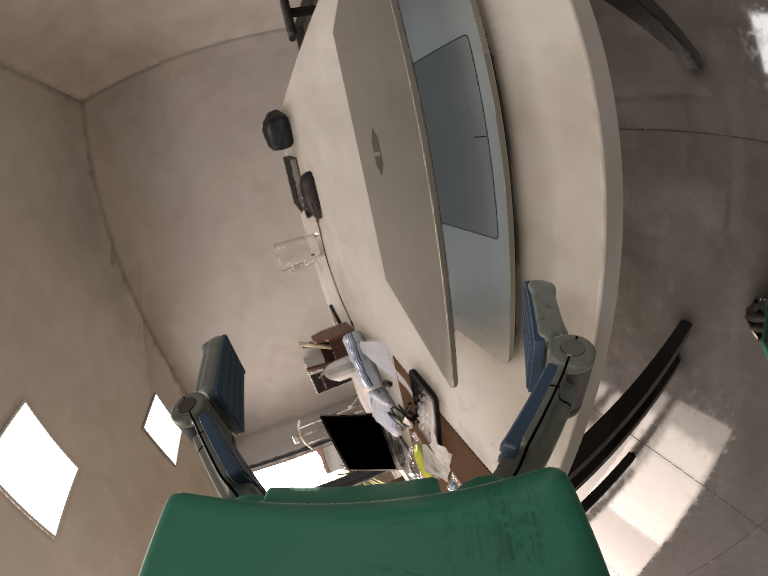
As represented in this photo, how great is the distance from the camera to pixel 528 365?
91mm

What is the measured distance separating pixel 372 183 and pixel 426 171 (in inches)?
6.29

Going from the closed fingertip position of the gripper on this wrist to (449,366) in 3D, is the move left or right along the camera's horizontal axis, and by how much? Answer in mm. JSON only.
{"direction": "right", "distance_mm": 46}

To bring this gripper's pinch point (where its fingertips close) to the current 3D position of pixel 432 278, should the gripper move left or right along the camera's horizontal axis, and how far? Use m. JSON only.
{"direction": "right", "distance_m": 0.032}

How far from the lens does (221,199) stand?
2945mm

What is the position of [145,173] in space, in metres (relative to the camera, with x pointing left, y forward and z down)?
(2.600, 2.490, -1.248)

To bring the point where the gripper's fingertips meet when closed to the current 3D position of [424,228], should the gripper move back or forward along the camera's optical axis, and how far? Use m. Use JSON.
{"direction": "forward", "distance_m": 0.037}

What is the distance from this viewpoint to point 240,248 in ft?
10.462

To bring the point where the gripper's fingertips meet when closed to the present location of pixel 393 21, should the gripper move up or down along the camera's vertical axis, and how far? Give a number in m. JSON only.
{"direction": "up", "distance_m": 0.140}

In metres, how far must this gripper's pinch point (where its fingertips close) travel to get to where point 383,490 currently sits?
0.083

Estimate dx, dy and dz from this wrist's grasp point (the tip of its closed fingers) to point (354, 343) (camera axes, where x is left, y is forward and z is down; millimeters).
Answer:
(65, 589, 112)

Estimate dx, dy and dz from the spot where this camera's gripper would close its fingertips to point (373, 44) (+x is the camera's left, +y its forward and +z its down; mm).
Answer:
(2, 16, -162)

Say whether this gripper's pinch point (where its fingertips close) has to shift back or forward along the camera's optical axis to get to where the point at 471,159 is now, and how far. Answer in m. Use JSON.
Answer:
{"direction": "forward", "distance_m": 0.038}

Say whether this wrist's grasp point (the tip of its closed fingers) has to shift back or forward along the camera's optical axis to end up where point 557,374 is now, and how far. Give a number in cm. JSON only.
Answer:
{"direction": "back", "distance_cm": 5.6}

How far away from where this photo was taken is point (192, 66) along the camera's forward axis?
2303 mm

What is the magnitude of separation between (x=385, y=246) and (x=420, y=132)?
0.616ft

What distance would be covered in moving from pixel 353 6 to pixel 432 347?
255mm

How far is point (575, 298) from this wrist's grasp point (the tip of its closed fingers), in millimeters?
105

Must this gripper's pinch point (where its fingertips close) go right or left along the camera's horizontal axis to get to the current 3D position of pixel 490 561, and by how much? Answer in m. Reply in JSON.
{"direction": "right", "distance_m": 0.018}

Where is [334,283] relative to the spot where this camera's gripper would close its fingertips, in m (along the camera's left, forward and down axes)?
(0.139, 0.762, -0.032)
